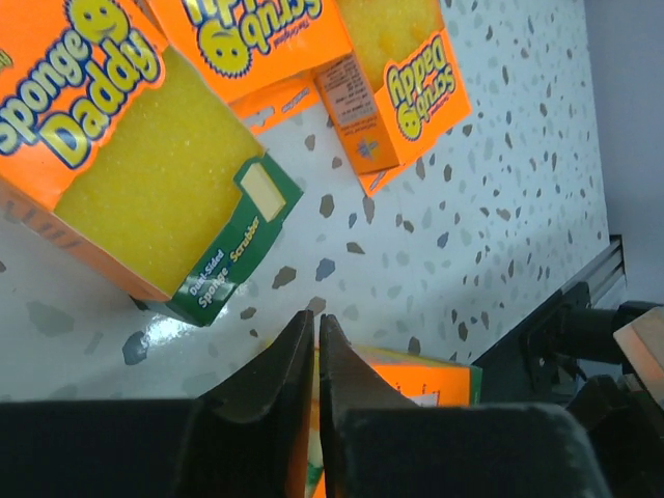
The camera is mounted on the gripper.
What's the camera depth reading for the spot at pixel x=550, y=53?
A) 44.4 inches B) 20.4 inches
B) 20.4 inches
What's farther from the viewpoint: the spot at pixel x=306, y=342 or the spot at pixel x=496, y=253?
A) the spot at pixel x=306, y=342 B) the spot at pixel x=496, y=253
B) the spot at pixel x=496, y=253
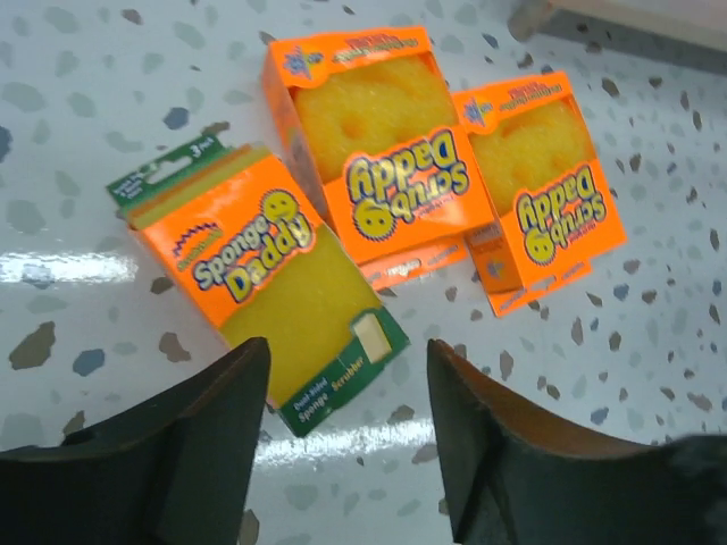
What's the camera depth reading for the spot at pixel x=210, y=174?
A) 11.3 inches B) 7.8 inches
B) 7.8 inches
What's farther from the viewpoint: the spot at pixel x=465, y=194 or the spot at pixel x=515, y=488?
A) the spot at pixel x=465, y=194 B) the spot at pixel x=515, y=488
A) the spot at pixel x=465, y=194
